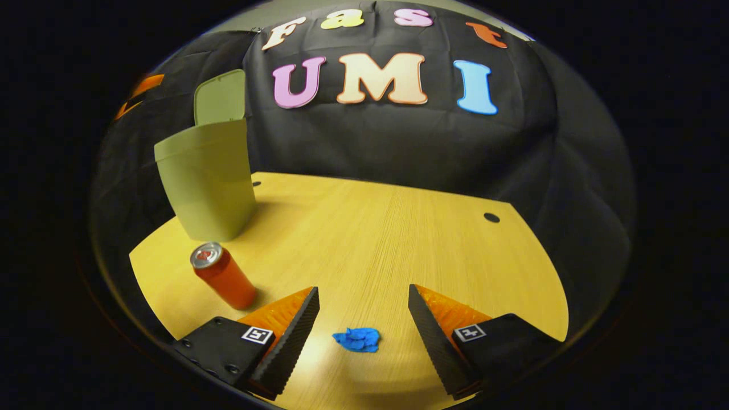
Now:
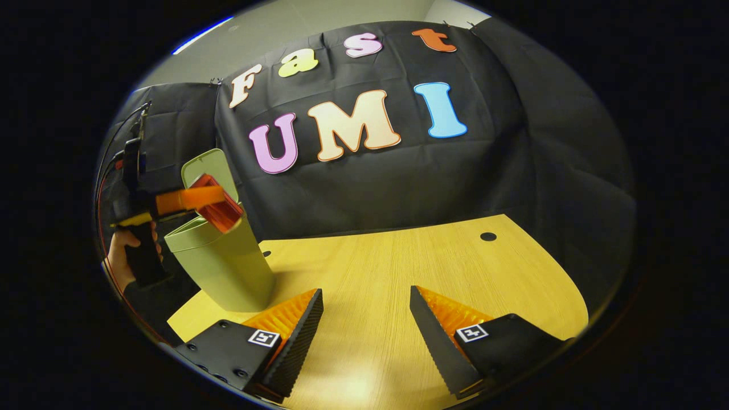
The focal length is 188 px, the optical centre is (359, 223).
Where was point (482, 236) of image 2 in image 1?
[485, 215]
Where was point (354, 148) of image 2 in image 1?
[377, 97]
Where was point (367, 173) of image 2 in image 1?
[383, 123]
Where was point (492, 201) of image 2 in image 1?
[502, 187]
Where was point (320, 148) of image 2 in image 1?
[342, 91]
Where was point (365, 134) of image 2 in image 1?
[392, 87]
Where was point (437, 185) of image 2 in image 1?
[452, 154]
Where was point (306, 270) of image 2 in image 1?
[292, 204]
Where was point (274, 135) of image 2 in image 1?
[298, 74]
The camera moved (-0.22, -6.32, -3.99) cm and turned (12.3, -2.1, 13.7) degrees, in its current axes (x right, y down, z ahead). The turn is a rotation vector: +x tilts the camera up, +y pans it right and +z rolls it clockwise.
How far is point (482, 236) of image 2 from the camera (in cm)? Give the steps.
In image 1: (485, 215)
Lens distortion: too large to triangulate
Depth: about 46.8 cm
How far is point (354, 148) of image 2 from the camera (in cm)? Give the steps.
In image 1: (377, 97)
Lens distortion: too large to triangulate
Depth: about 65.9 cm
